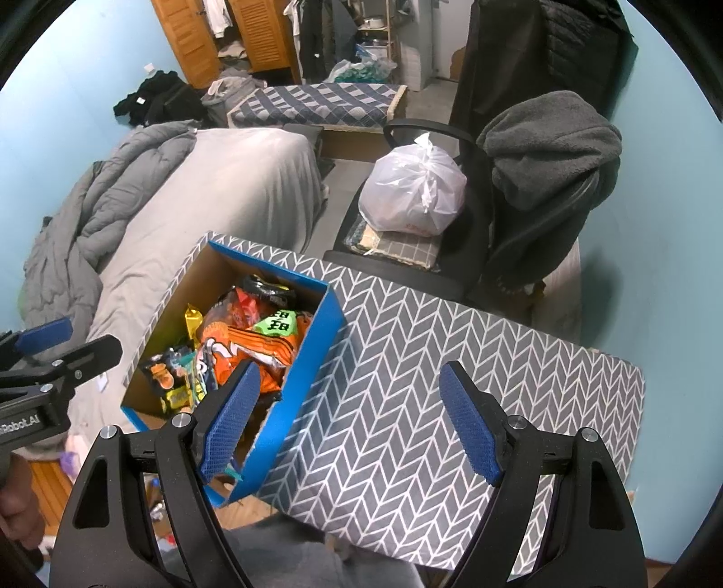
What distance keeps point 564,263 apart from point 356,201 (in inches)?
31.76

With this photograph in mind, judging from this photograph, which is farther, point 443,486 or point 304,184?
point 304,184

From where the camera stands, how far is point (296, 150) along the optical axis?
1112mm

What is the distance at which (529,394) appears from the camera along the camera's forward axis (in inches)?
13.04

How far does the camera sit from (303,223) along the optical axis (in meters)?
1.295

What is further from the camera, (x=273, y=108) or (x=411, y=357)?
(x=273, y=108)

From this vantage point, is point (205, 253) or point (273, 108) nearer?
point (205, 253)

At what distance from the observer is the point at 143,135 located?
97.0cm

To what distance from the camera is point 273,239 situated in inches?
45.22

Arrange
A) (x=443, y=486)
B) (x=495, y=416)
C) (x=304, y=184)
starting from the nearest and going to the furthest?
(x=495, y=416), (x=443, y=486), (x=304, y=184)

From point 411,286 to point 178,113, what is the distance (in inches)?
73.17

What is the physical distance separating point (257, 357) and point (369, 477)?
0.221m

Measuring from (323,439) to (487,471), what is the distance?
0.331m

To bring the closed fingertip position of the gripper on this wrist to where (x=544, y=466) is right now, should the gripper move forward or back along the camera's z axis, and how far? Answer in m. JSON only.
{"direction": "back", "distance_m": 0.070}

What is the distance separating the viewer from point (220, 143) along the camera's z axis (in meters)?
1.159

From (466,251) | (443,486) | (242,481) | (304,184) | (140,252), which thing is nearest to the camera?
(242,481)

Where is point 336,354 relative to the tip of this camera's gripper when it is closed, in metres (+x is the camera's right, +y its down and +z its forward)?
(-0.021, 0.053, 0.271)

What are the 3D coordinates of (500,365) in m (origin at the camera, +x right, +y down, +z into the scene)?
(0.221, 0.107, 0.358)

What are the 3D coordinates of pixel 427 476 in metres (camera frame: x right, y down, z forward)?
(0.104, 0.247, 0.308)

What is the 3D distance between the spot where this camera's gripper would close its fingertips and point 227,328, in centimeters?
22.8

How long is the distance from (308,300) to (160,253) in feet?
2.833

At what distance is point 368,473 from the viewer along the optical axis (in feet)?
1.051

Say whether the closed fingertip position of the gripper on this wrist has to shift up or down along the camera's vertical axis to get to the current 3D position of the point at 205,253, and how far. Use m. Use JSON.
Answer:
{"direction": "up", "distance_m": 0.098}

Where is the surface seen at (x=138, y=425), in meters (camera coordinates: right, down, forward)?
(-0.295, 0.185, 0.273)

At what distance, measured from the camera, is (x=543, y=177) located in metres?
0.342

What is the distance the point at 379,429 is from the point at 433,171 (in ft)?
1.859

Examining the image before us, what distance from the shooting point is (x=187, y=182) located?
1.052 metres
